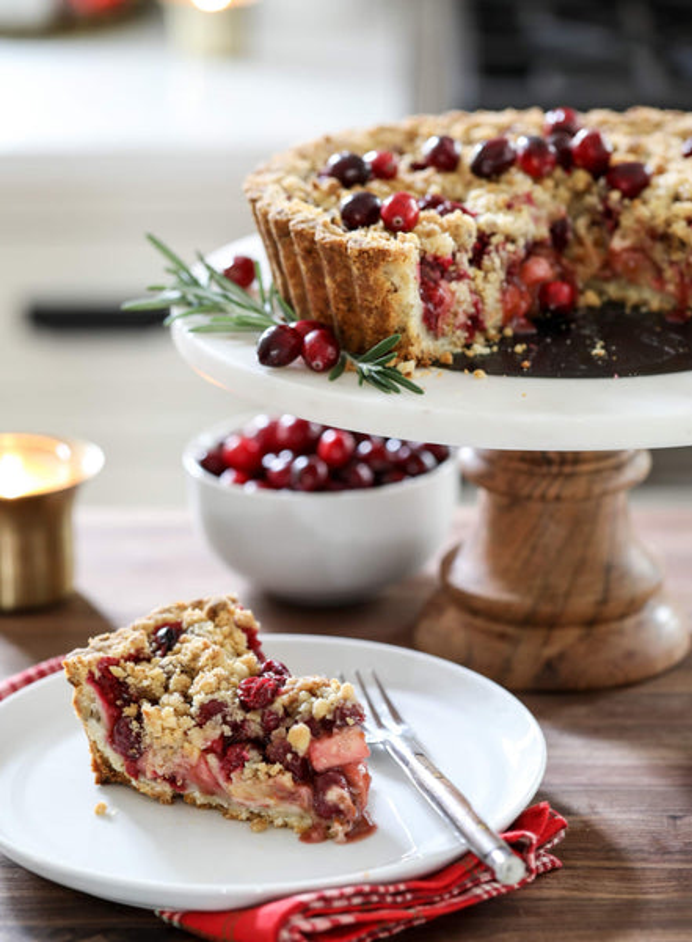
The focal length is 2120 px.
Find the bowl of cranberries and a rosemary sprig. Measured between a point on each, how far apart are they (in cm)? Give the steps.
Bowl of cranberries: pixel (319, 506), depth ≈ 86.5 cm
Rosemary sprig: pixel (254, 316), depth ≈ 83.1 cm
Gap across the image ≈ 7.9 cm
Depth gap = 86.5 - 83.1 = 3.4 cm
Total distance = √(gap across the image² + depth gap²) = √(7.9² + 3.4²) = 8.6 cm
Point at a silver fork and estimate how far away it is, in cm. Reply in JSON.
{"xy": [437, 784], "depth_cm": 71.6}
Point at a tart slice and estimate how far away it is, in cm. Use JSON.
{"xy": [222, 721], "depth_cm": 71.9}
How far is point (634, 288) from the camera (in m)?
0.918
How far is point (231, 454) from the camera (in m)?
0.903
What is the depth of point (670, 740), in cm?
80.1
